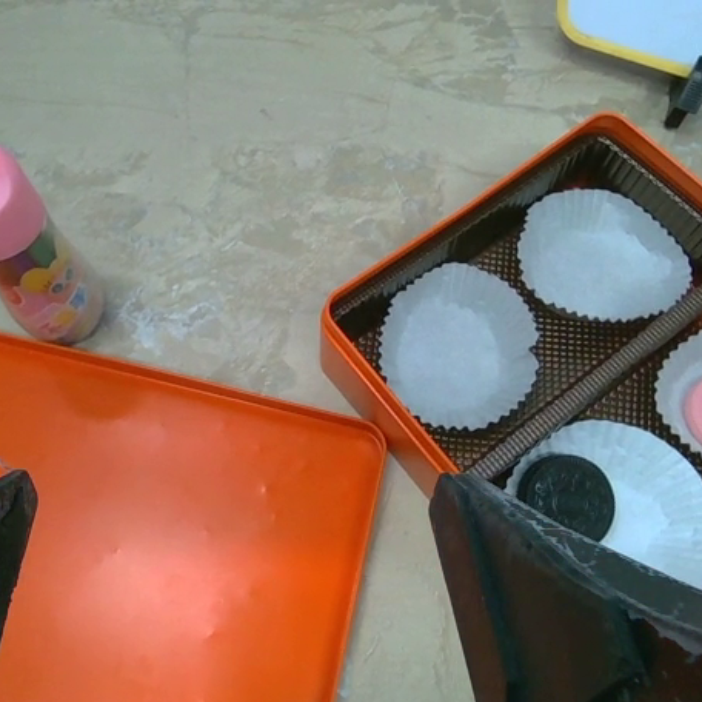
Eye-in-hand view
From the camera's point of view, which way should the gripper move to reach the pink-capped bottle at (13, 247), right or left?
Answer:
left
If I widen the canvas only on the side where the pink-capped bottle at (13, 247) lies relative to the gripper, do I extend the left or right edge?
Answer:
left
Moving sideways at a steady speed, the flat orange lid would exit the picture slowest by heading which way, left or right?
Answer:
right
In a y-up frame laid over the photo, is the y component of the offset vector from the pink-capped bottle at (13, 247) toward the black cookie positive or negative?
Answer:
negative
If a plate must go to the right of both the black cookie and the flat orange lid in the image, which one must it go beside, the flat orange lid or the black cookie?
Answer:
the black cookie
